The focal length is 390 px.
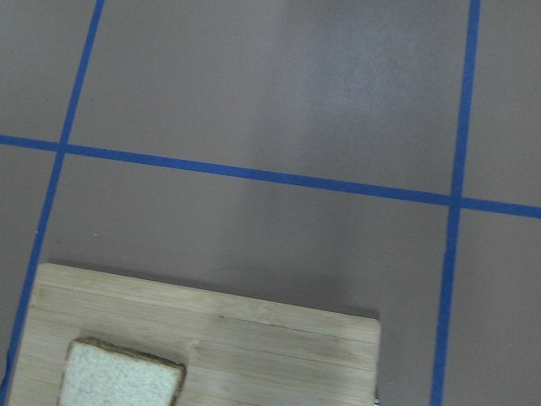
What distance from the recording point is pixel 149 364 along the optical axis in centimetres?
34.5

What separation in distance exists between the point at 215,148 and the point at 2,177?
242mm

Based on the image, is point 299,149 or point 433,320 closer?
point 433,320

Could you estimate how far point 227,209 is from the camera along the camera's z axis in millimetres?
389

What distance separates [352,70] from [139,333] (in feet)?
1.081

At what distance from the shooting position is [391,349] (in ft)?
1.133

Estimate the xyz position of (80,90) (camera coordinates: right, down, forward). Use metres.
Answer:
(-0.213, -0.125, 0.436)

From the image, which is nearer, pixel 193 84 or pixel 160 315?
pixel 160 315

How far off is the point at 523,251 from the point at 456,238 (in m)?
0.057

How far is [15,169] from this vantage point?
1.412 ft

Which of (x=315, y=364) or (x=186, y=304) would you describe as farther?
(x=186, y=304)

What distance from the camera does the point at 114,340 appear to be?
1.198ft

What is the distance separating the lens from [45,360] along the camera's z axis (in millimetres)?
369

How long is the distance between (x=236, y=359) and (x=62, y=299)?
0.180 m

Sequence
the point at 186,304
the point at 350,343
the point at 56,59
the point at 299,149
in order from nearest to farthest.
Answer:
the point at 350,343 < the point at 186,304 < the point at 299,149 < the point at 56,59

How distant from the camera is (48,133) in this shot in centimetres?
43.2

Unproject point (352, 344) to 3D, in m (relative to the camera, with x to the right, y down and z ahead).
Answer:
(0.069, 0.122, 0.334)

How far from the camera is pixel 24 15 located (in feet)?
1.525

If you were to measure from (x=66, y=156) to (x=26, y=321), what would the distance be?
17.3 centimetres

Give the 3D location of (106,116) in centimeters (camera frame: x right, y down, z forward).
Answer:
(-18.0, -9.3, 42.6)

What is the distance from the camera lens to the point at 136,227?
39.9 centimetres

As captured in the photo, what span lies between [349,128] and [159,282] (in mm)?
241

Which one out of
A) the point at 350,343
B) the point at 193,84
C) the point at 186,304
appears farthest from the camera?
the point at 193,84
